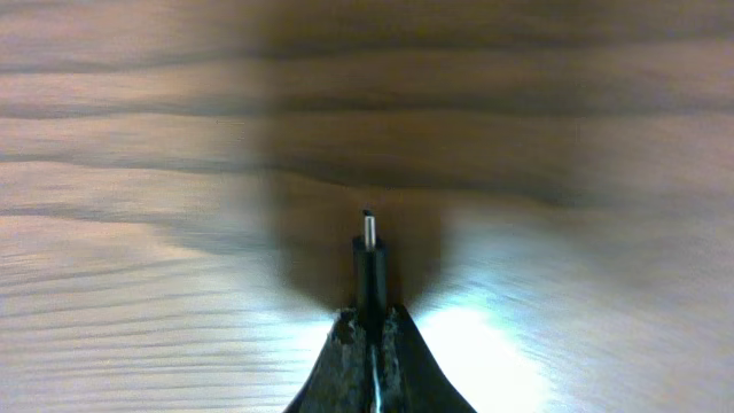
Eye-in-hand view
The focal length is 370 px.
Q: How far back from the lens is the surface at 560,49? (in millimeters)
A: 74
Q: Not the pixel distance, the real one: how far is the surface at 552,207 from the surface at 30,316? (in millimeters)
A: 149
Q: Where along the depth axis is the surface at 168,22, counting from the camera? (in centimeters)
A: 8.1
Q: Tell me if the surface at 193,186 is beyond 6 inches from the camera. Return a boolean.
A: False
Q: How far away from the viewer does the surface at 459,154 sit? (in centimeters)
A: 8.3
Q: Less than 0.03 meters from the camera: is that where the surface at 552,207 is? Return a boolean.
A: False
